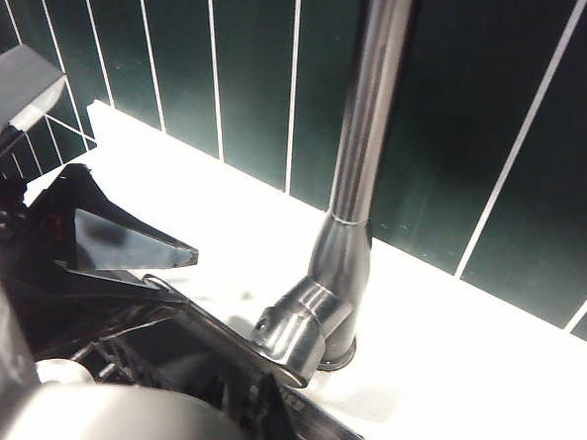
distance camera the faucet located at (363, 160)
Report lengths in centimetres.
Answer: 21.8
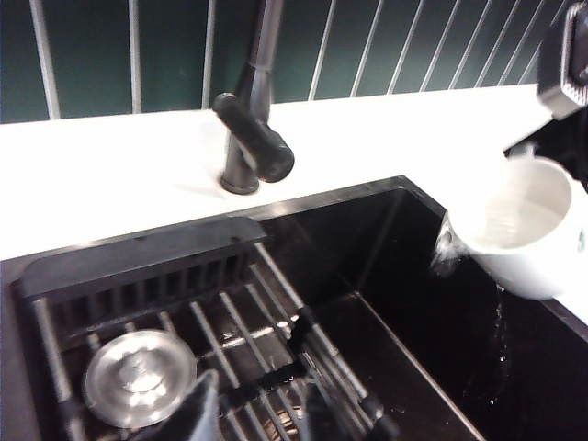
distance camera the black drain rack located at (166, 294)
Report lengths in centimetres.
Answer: 40.2
